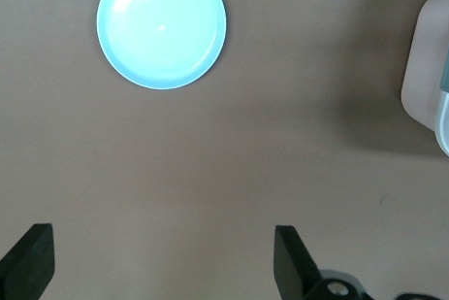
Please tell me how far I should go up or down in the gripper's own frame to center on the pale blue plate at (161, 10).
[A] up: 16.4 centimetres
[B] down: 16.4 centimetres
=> [A] up: 16.4 centimetres
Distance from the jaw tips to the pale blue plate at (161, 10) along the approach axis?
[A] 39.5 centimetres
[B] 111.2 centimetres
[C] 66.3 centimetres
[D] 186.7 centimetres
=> [A] 39.5 centimetres
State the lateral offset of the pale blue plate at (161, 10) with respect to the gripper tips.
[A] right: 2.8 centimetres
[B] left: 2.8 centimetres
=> [B] left: 2.8 centimetres
